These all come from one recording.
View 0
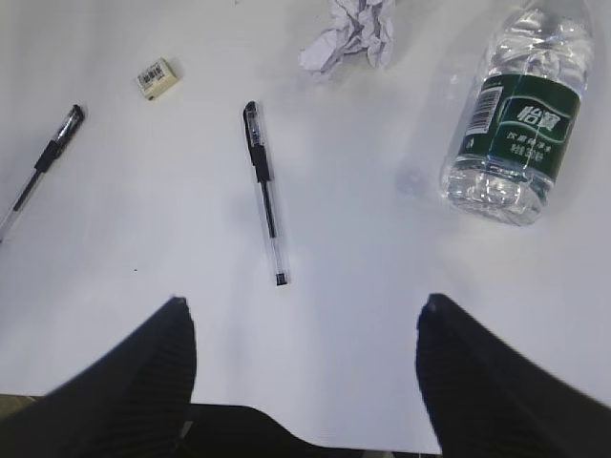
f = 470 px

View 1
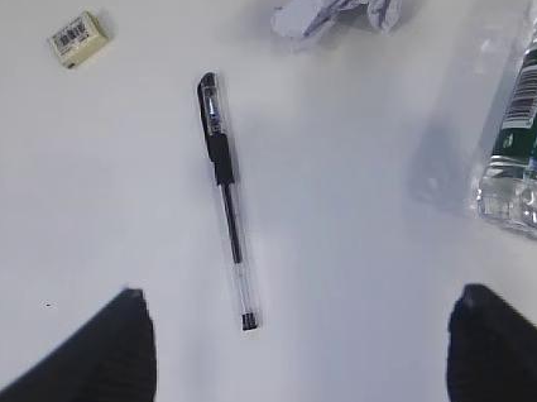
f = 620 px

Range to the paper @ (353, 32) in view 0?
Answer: ~33.8 cm
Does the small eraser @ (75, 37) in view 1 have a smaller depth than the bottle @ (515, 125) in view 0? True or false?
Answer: false
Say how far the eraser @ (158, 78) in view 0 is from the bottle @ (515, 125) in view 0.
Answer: ~28.9 cm
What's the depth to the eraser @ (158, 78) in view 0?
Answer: ~40.6 cm
